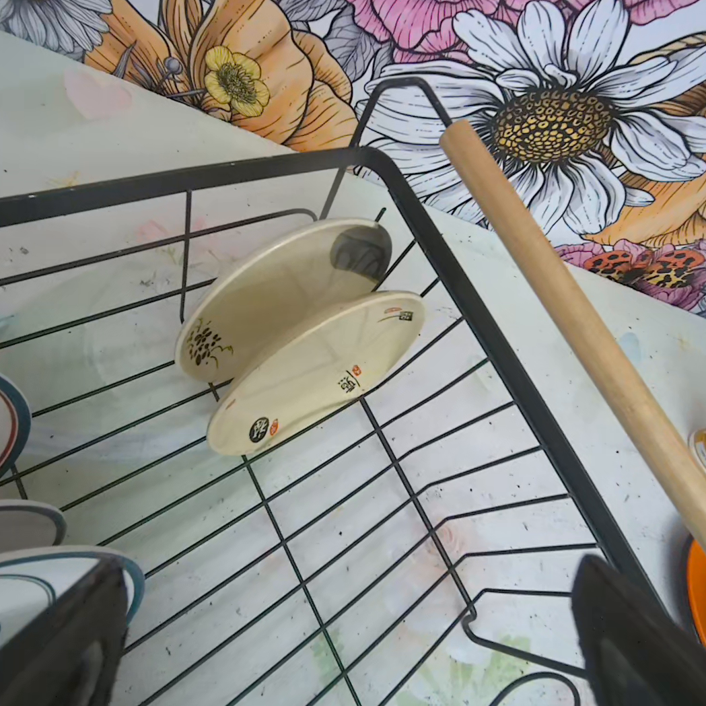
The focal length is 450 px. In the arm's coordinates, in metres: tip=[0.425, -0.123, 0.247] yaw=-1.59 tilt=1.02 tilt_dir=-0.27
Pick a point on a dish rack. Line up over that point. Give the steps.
Dish rack: pixel (362, 562)
Spot straight below the gripper: (207, 594)
Error right in the image ≈ 0.104 m
Error up in the image ≈ 0.017 m
Image right, in the arm's axes = (cos(yaw), sin(yaw)) = (cos(-1.59), sin(-1.59)) = (-0.019, -1.000)
Image up, in the arm's axes = (-sin(yaw), cos(yaw)) = (1.000, -0.019)
Move = error right × image right + error up × image up = 0.104 × (-0.019, -1.000) + 0.017 × (1.000, -0.019) = (0.015, -0.104) m
New position = tip + move = (0.425, -0.123) + (0.015, -0.104) = (0.440, -0.227) m
Length of the move = √(0.015² + (-0.104)²) = 0.105 m
Lined up before moving (within 0.02 m)? 0.105 ≥ 0.02, so no
